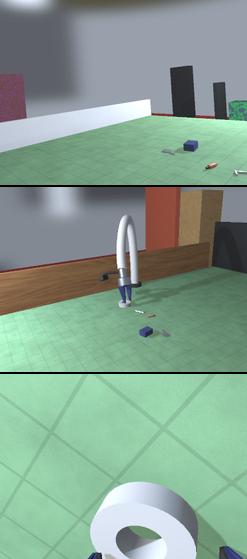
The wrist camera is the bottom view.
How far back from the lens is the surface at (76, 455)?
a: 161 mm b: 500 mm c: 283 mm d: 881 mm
a

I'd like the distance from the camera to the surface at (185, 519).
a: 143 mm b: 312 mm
a

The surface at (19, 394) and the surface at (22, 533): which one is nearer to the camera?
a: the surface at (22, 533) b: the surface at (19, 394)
b

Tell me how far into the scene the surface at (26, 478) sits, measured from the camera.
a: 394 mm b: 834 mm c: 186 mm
c

